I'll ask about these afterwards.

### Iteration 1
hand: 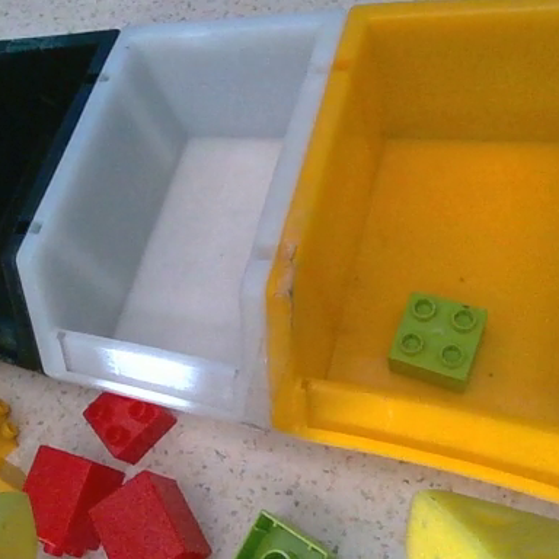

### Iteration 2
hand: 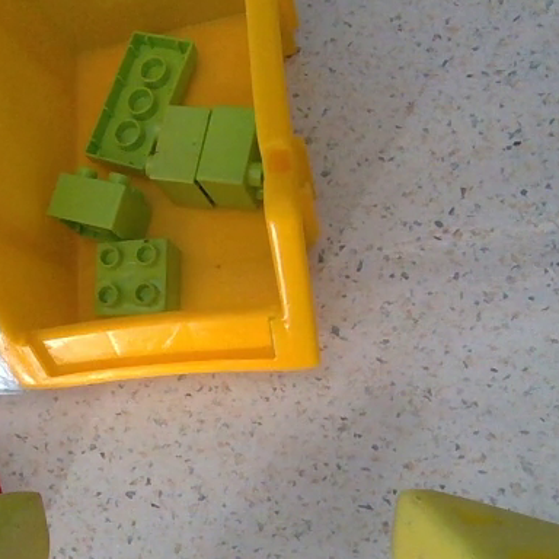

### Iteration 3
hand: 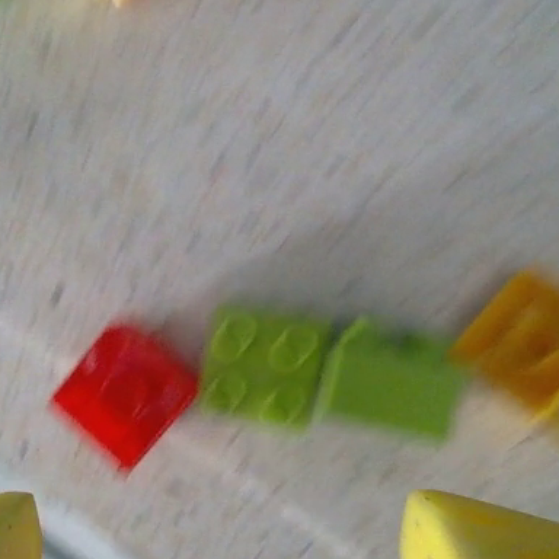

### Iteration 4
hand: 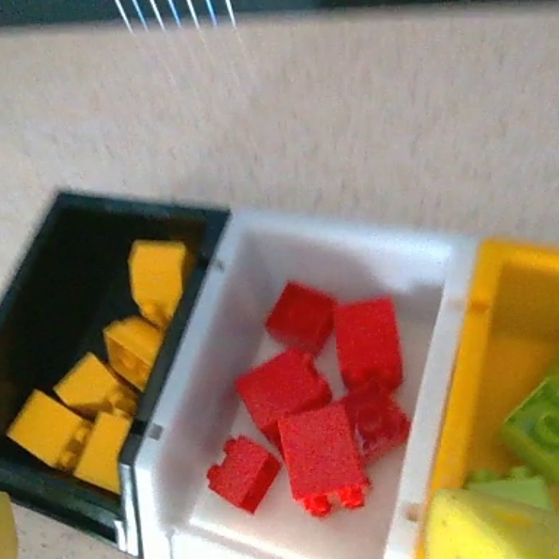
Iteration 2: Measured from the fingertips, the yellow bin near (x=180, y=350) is 12 cm away.
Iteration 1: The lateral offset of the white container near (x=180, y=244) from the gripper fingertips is 2 cm left.
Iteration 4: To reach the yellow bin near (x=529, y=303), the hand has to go right.
